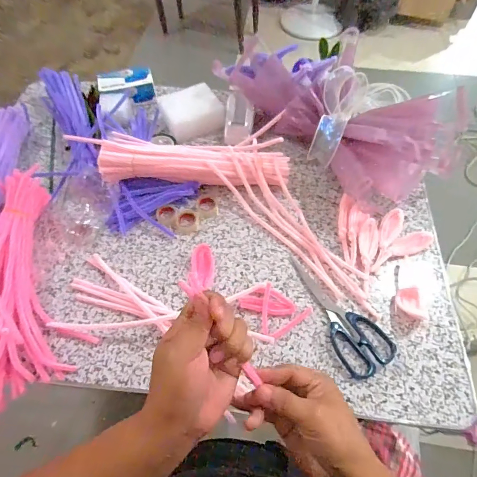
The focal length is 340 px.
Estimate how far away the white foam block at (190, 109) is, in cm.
63.5
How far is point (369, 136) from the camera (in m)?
0.509
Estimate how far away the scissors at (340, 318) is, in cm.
46.8
